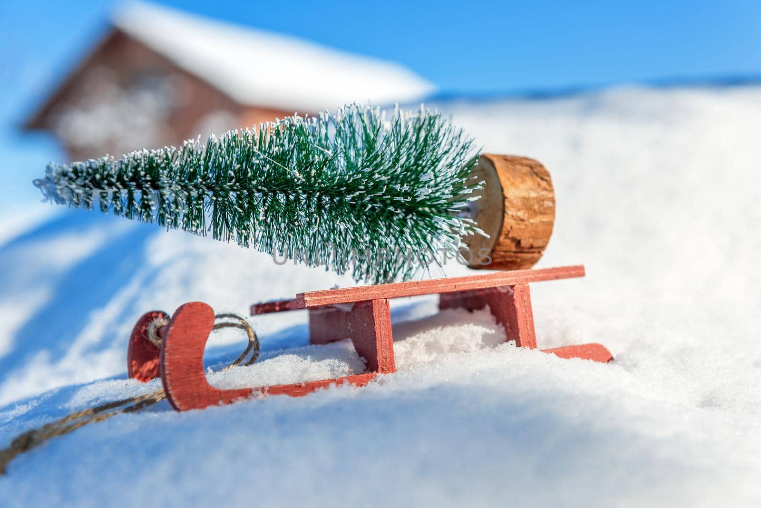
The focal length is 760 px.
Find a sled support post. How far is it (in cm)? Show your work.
Pixel: (501, 308)
Edge pixels: (442, 293), (532, 322)
Span in the image = √((532 - 442)² + (322 - 293)²) = 95 px
Physical span ≈ 2.3 cm
Depth = focal length · physical span / span in the image = 760 · 2.3 / 95 = 18.4 cm
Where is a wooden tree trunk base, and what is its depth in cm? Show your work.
Pixel: (512, 213)
Edge pixels: (504, 269), (519, 157)
Span in the image = √((519 - 504)² + (269 - 157)²) = 113 px
Physical span ≈ 2.8 cm
Depth = focal length · physical span / span in the image = 760 · 2.8 / 113 = 18.8 cm
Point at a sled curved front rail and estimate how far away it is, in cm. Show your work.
Pixel: (194, 375)
Edge pixels: (160, 352), (363, 385)
Span in the image = √((363 - 160)² + (385 - 352)²) = 206 px
Physical span ≈ 4.0 cm
Depth = focal length · physical span / span in the image = 760 · 4.0 / 206 = 14.8 cm
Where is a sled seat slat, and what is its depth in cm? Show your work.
Pixel: (432, 285)
Edge pixels: (291, 306), (583, 269)
Span in the image = √((583 - 291)² + (306 - 269)²) = 294 px
Physical span ≈ 6.6 cm
Depth = focal length · physical span / span in the image = 760 · 6.6 / 294 = 17.1 cm
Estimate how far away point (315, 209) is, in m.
0.174
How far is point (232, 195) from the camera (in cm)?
16.9
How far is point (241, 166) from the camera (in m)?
0.165
